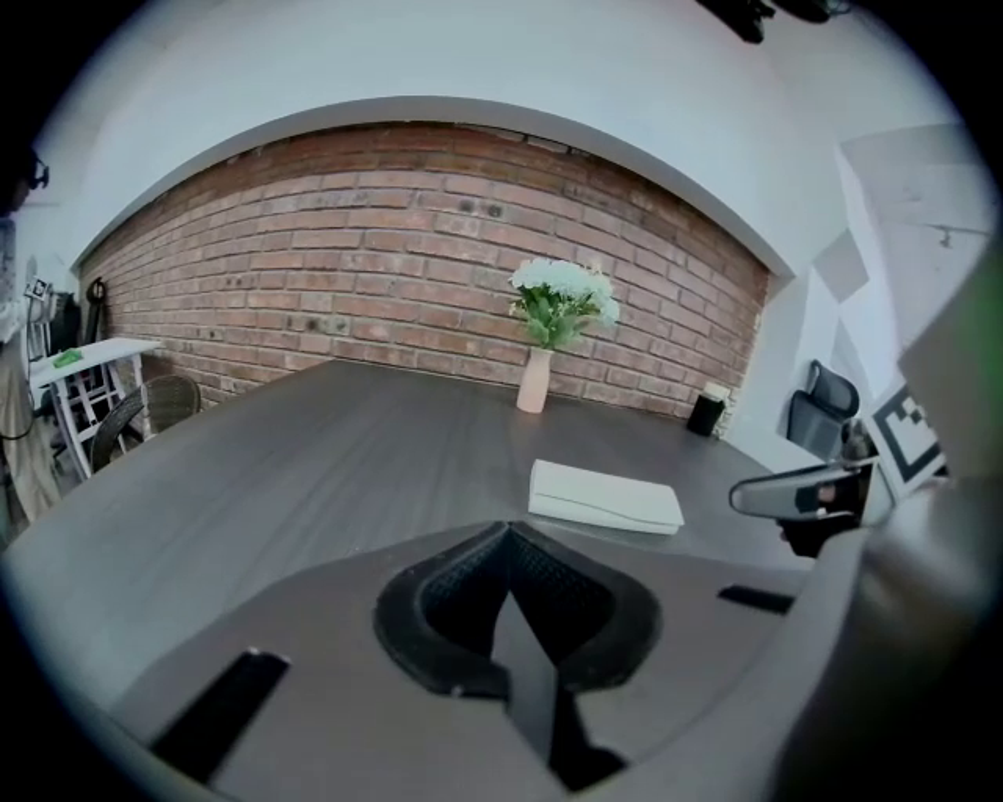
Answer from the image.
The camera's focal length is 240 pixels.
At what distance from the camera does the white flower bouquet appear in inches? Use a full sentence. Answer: The camera's distance to the white flower bouquet comes out to 14.3 inches.
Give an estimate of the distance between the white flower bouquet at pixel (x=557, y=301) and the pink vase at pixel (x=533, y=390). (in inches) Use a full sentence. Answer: The real-world distance between the white flower bouquet at pixel (x=557, y=301) and the pink vase at pixel (x=533, y=390) is approximately 7.0 inches.
